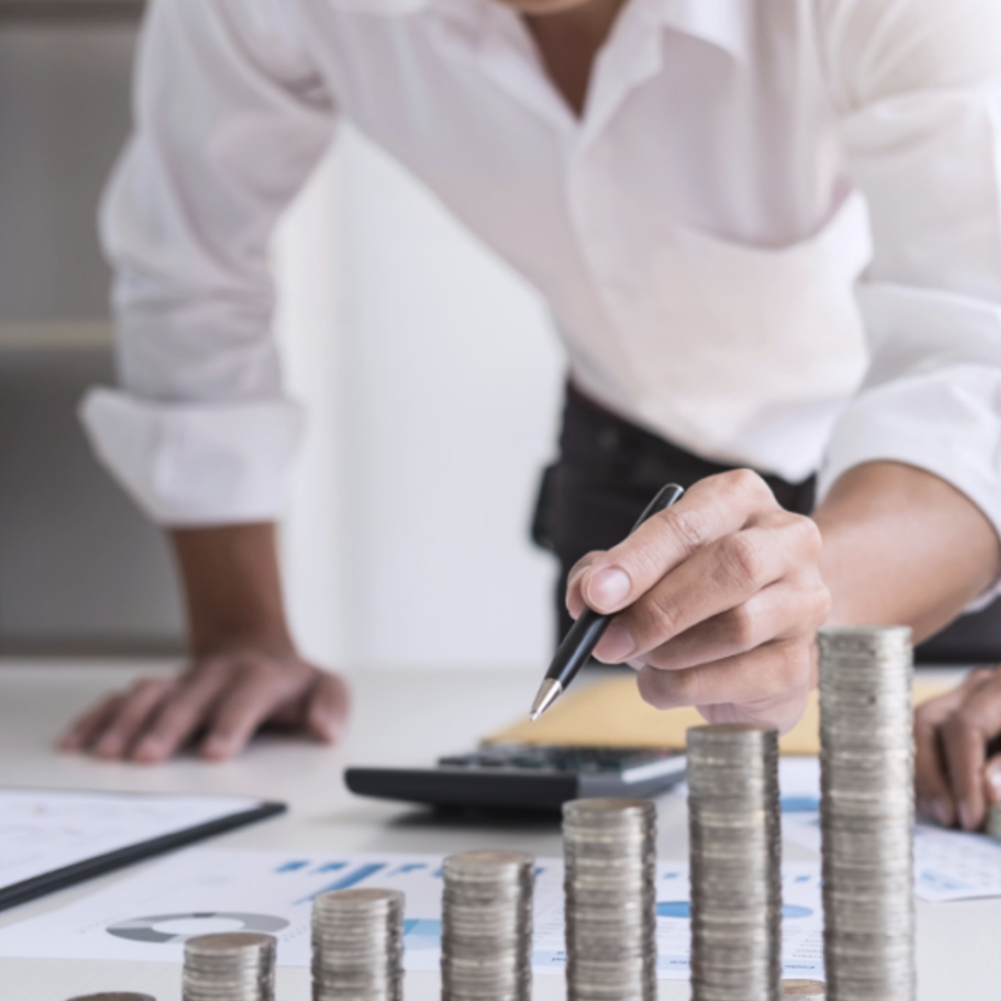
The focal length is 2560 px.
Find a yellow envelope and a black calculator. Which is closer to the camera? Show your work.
Yellow envelope: at (642, 721), depth ≈ 114.3 cm
Black calculator: at (522, 775), depth ≈ 93.3 cm
Comparison: 93.3 < 114.3
Closer to the camera: black calculator
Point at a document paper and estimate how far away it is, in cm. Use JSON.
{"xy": [303, 876], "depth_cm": 85.8}
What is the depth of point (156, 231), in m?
1.421
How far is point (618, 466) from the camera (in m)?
1.533
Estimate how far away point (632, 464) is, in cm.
152.3
